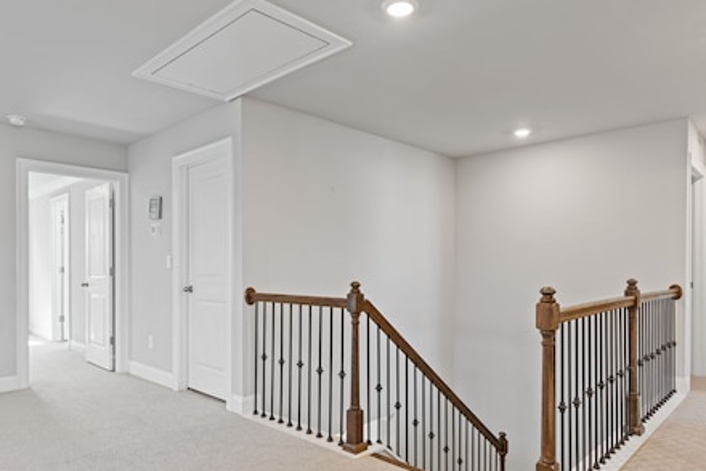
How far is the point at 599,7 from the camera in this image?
2542 millimetres

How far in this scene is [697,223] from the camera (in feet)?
16.5

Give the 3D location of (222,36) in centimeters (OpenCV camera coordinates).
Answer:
(-71, -107, 277)

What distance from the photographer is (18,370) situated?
14.4 feet

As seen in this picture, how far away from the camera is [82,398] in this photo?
4105mm

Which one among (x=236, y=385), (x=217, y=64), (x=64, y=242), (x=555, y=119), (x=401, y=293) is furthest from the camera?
(x=64, y=242)

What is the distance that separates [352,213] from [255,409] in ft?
6.36

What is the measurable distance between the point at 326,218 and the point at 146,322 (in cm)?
211

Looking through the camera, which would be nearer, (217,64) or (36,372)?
(217,64)

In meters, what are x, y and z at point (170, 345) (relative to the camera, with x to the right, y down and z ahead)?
(-1.67, 1.01, 4.51)

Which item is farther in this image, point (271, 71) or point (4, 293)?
point (4, 293)

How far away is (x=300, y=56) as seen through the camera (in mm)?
3021

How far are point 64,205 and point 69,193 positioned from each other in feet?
0.89

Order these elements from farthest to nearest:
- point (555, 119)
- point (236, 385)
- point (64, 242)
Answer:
1. point (64, 242)
2. point (555, 119)
3. point (236, 385)

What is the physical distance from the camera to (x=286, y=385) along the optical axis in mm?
4059

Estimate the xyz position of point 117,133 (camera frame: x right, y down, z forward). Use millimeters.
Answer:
(-2241, -959, 4820)

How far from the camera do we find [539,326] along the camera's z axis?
223 cm

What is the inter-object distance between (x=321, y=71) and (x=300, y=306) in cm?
166

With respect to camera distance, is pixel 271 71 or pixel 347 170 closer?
pixel 271 71

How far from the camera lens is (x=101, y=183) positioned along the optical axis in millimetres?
5607

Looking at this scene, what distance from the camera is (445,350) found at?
18.9 ft

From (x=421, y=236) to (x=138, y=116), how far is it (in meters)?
3.01

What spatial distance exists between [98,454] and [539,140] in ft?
15.2
